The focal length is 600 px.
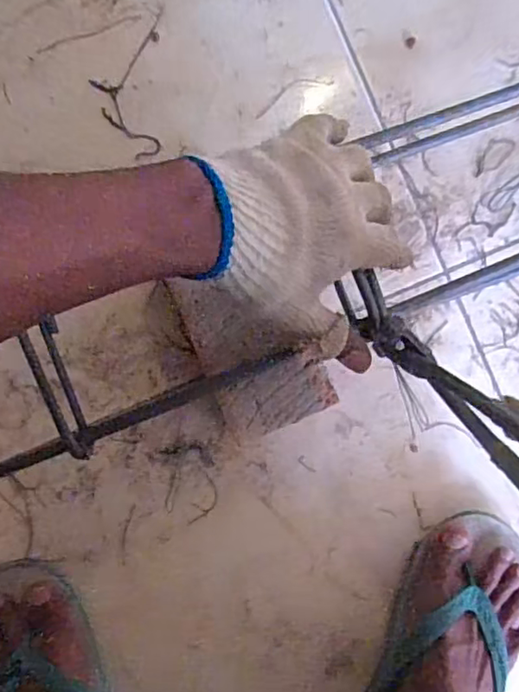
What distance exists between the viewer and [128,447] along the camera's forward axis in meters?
0.524

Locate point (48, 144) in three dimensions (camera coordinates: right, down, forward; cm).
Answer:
(-18.7, -17.7, 53.7)

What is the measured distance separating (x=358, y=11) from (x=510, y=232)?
0.239 metres

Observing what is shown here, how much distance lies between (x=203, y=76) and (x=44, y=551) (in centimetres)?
44.4

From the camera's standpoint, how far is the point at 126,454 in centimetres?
52.3

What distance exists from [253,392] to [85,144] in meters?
0.274

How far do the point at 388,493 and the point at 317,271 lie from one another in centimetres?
27.2

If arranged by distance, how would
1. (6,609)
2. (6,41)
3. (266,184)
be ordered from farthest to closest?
(6,41), (6,609), (266,184)

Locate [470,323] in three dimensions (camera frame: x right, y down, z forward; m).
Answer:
(0.189, -0.018, 0.551)

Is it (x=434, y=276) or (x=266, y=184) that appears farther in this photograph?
(x=434, y=276)

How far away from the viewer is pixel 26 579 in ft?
1.614

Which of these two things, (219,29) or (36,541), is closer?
(36,541)

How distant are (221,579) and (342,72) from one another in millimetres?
465

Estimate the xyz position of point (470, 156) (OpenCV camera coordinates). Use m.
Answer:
(0.188, -0.167, 0.562)

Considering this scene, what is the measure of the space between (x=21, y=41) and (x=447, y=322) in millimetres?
454

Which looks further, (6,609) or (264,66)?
(264,66)

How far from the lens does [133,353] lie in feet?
1.747

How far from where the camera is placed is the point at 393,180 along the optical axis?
0.560 m

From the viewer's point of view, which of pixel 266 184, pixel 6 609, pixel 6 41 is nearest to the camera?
pixel 266 184

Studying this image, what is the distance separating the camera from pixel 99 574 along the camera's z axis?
50.2 cm

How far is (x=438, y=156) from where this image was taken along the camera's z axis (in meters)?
0.562

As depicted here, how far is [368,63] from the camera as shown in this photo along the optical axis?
56.5 cm

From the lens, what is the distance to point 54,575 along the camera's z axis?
49.7cm
